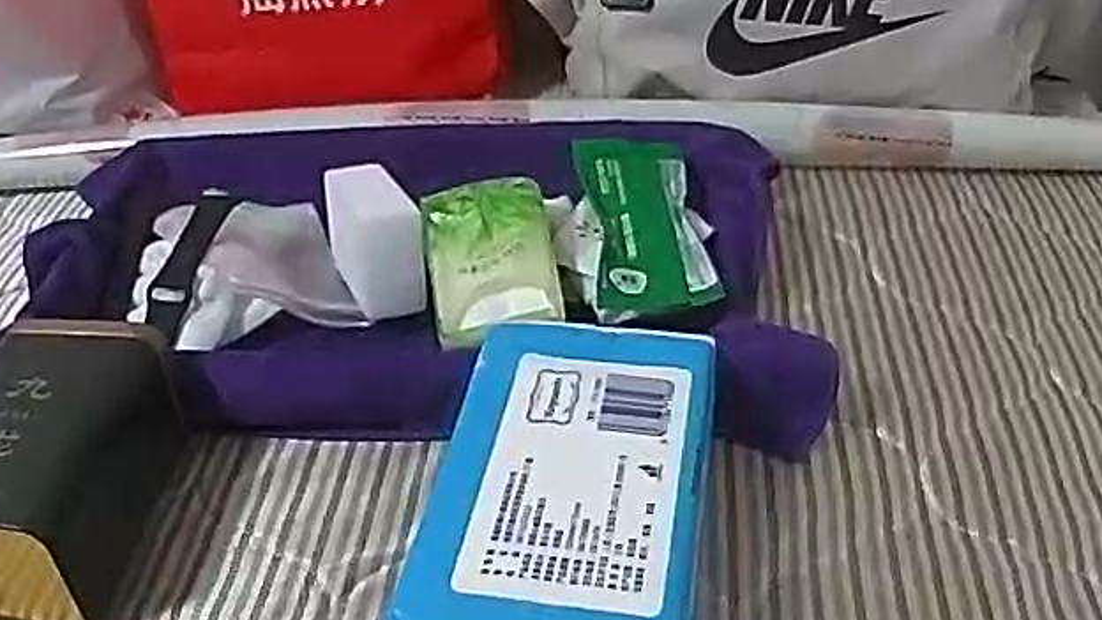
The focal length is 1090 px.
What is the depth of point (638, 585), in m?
0.317
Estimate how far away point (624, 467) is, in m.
0.355
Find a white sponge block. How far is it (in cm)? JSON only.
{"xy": [369, 218], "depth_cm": 48.4}
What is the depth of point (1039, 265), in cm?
51.6
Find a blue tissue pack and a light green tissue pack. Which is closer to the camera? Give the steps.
Blue tissue pack: at (546, 592), depth: about 31.8 cm
Light green tissue pack: at (488, 234), depth: about 47.5 cm
Compare the depths: 31.8 < 47.5
Closer: blue tissue pack
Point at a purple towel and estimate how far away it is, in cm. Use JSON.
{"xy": [301, 377], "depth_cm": 45.3}
